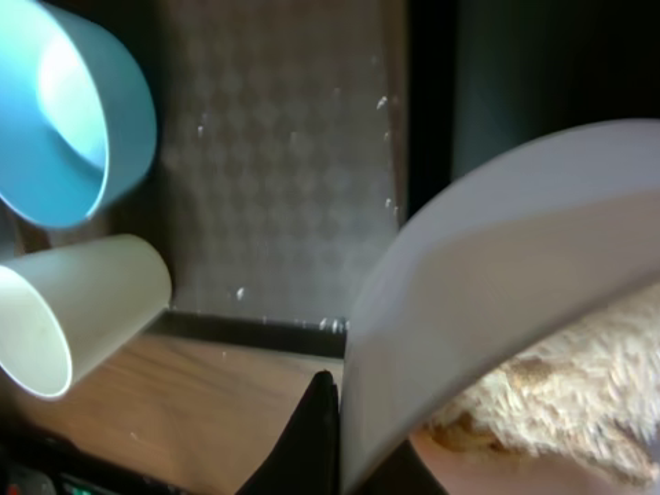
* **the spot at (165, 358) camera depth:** 32.7 cm
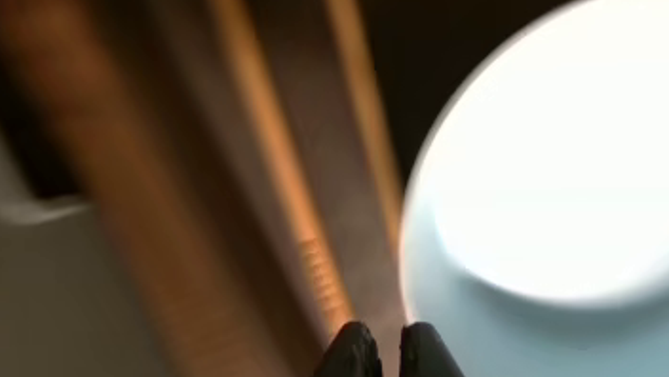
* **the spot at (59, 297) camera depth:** 16.7 cm
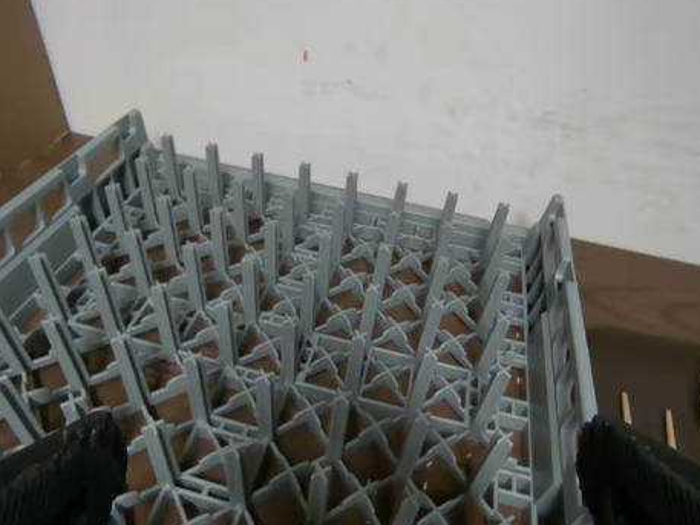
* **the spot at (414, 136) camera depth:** 59.8 cm
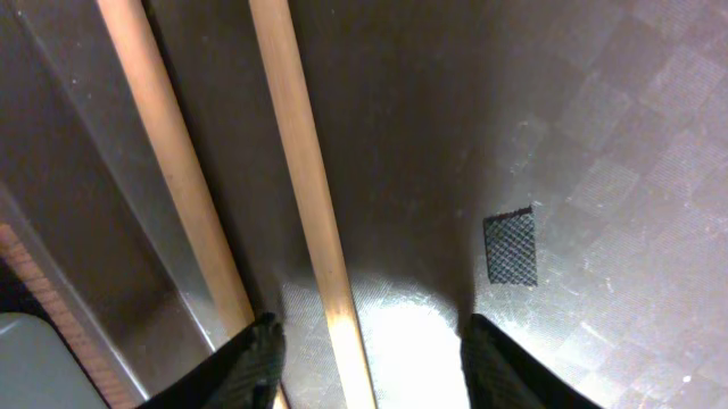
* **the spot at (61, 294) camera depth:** 8.1 cm
